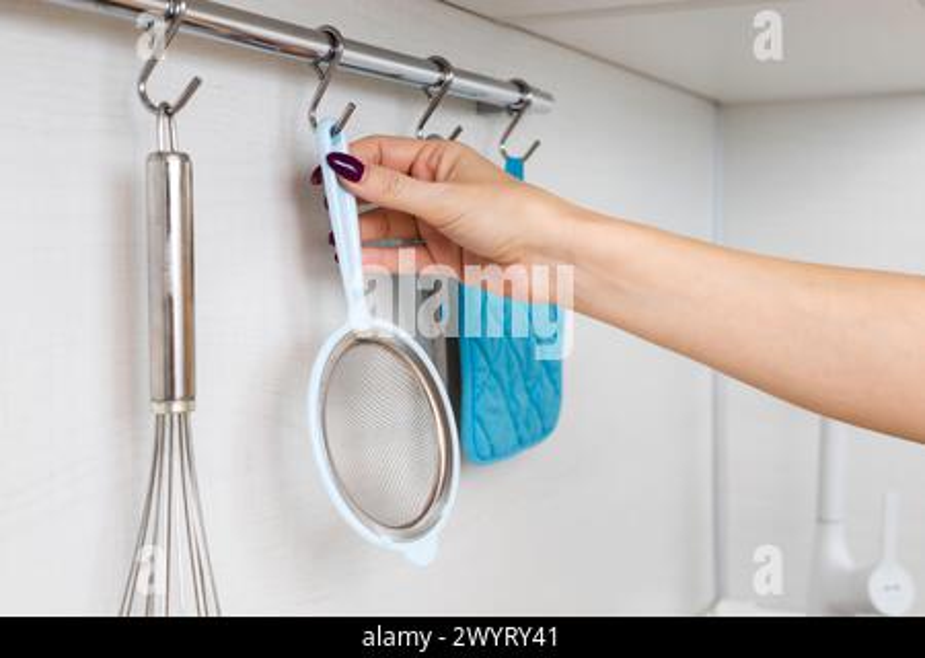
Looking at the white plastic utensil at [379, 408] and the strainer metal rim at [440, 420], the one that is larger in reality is the white plastic utensil.
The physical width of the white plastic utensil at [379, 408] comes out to 63 mm.
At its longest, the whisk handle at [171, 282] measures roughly 104 mm.
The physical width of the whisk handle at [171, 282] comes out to 18 mm.
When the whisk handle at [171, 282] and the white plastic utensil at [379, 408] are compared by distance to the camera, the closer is the whisk handle.
